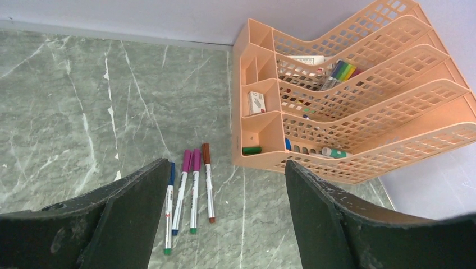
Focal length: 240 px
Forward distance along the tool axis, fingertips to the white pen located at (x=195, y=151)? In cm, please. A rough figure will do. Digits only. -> 17
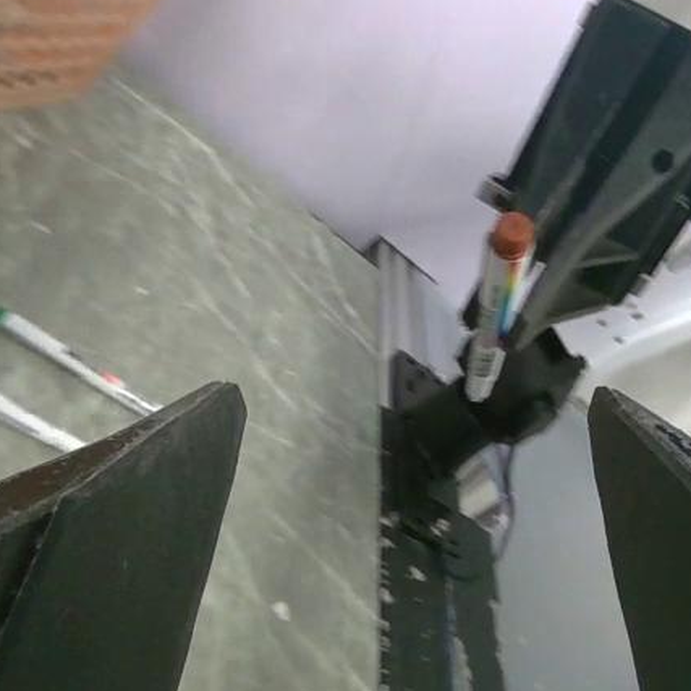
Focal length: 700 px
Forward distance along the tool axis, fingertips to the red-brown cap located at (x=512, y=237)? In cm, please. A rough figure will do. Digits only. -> 4
